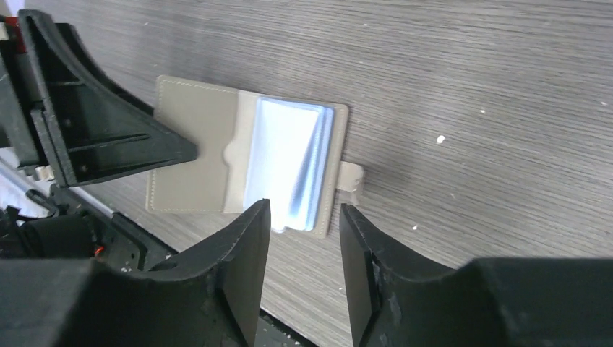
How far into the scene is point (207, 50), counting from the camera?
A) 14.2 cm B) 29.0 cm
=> B) 29.0 cm
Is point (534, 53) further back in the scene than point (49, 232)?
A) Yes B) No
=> B) No
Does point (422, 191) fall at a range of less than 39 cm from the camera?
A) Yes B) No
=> A) Yes
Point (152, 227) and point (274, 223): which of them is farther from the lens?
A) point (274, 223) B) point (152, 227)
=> B) point (152, 227)
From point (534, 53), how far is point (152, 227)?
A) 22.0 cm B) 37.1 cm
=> B) 37.1 cm
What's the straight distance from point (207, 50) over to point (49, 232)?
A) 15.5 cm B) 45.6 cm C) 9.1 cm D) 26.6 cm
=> D) 26.6 cm
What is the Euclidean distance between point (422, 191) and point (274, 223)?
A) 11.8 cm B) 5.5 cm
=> A) 11.8 cm
